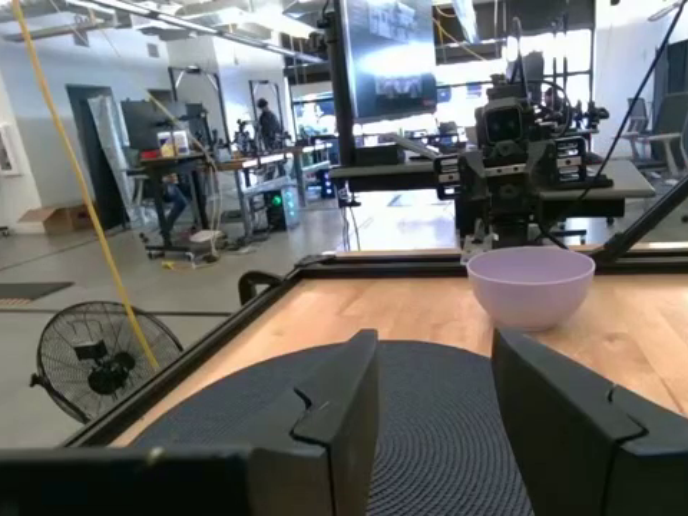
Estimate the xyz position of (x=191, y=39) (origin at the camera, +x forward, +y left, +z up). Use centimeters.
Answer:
(553.7, 174.4, 251.7)

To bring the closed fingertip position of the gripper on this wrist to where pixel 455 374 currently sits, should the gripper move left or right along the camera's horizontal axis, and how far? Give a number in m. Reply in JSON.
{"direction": "right", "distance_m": 0.088}

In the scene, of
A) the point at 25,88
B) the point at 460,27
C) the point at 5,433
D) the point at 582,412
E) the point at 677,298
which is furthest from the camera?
the point at 25,88

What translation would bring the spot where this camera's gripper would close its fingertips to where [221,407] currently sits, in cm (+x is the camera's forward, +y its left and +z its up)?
(33.5, 13.4, -11.9)

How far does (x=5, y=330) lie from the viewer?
3275mm

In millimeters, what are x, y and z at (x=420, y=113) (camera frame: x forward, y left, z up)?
(1411, -236, 441)

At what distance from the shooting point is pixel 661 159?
3.63m

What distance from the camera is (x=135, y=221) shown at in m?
5.50

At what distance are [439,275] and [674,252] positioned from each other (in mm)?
362

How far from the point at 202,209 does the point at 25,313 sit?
74.44 inches

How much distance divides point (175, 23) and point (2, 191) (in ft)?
9.43

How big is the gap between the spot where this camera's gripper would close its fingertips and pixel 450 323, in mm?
479

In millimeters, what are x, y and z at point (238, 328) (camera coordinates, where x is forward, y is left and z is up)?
(623, 136, -93)

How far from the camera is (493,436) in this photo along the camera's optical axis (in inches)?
13.72

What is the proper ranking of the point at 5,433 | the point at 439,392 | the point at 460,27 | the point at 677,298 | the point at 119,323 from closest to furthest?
the point at 439,392, the point at 677,298, the point at 119,323, the point at 5,433, the point at 460,27

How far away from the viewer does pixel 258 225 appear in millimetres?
5346

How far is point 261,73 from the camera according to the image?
5.62 m

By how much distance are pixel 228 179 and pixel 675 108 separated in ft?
14.15

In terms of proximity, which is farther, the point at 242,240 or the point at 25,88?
the point at 25,88

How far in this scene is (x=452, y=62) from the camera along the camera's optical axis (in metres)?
4.44

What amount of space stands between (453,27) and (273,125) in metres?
2.23

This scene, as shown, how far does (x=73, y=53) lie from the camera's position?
546.6 cm

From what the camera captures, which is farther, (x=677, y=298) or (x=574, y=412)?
(x=677, y=298)

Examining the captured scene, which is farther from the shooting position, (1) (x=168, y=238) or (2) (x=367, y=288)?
(1) (x=168, y=238)

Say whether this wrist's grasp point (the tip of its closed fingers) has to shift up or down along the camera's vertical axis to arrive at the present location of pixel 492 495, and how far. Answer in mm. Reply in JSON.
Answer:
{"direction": "down", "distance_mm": 135}

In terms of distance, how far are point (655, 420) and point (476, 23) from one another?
5.04m

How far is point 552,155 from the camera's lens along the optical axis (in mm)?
544
